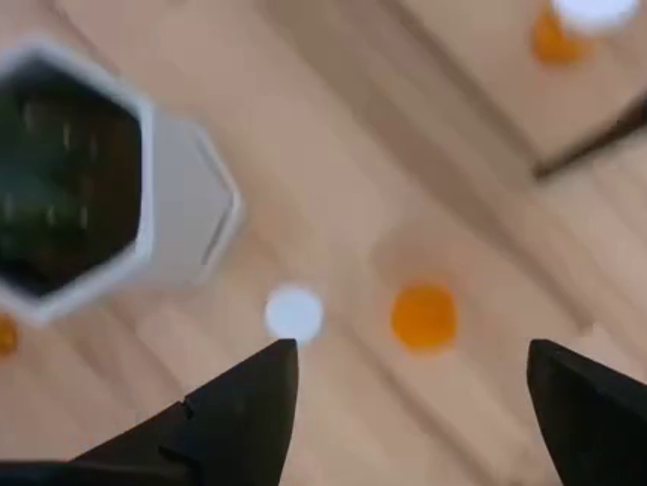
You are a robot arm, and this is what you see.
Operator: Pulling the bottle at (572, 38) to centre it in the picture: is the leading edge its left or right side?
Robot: left
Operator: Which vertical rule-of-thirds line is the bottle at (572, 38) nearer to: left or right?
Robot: right
